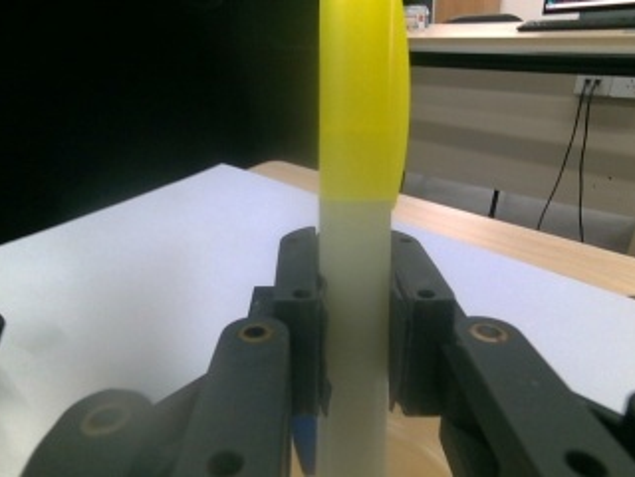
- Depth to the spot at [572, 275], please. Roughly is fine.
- 40cm
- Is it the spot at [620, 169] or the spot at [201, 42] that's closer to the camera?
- the spot at [201, 42]
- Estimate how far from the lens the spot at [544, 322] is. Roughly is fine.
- 31cm
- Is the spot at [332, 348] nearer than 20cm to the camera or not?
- yes
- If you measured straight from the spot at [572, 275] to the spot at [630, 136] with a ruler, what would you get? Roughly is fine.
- 109cm
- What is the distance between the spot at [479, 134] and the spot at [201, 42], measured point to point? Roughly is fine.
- 98cm
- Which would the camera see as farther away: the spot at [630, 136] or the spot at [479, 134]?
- the spot at [479, 134]
